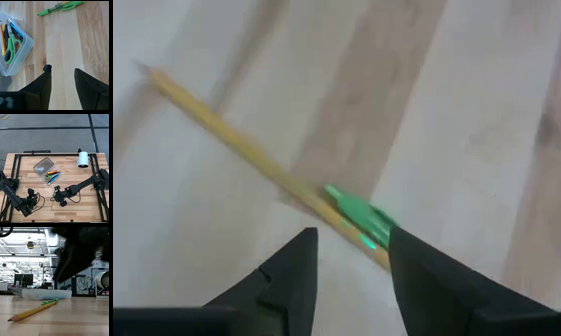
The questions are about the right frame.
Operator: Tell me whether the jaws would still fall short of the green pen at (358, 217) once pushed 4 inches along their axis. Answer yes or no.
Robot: No
